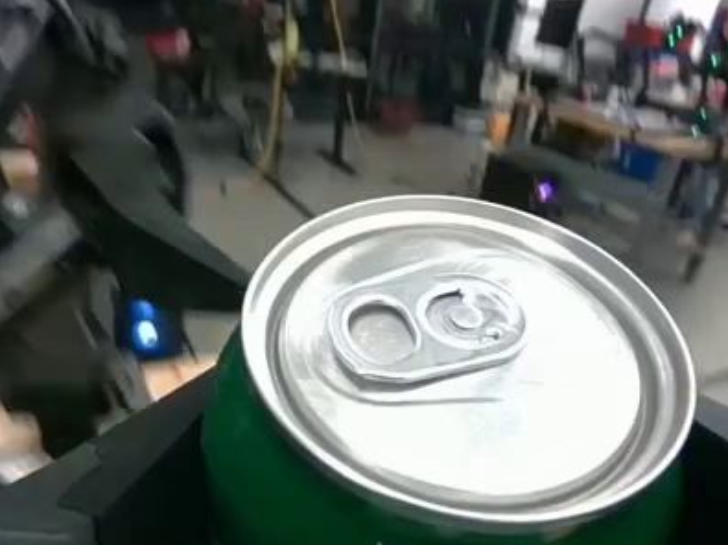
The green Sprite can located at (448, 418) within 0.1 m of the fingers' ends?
Yes.
